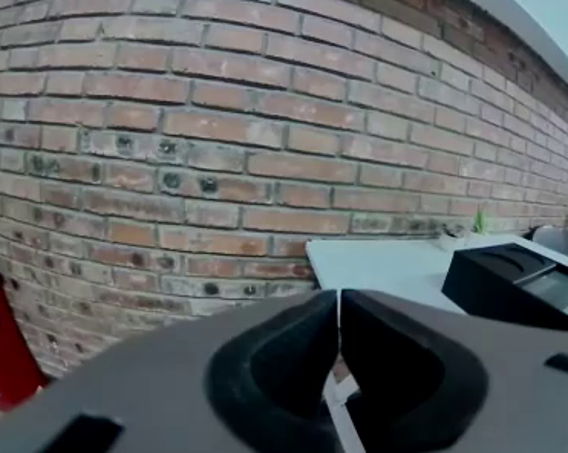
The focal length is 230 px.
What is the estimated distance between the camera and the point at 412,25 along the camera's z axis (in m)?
0.346

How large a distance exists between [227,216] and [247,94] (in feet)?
0.795

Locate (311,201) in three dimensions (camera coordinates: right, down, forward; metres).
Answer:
(0.057, -0.052, 0.480)

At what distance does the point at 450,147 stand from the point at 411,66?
0.777 ft

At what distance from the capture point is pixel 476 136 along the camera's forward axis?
46.2cm

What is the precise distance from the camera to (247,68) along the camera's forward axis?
1.229 feet

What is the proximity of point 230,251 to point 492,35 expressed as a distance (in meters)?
0.933

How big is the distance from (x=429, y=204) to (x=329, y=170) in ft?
0.956

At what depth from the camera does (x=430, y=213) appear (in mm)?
527

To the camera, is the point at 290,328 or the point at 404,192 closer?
the point at 290,328

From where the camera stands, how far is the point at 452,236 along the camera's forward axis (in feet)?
1.485

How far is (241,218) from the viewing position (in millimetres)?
479

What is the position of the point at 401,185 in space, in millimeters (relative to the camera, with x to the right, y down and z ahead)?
(276, -90, 490)

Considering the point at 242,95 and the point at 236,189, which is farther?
the point at 236,189

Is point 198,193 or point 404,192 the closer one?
point 198,193

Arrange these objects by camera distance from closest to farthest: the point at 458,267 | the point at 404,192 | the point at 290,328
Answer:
the point at 290,328
the point at 458,267
the point at 404,192

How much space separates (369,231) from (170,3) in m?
0.650

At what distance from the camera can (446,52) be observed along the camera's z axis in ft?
1.222

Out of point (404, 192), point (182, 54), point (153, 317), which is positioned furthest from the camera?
point (153, 317)

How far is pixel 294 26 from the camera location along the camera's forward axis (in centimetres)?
34.8

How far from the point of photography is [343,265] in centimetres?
40.9

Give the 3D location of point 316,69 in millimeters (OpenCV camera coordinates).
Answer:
(52, -306, 383)

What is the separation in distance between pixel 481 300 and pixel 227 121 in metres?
0.515
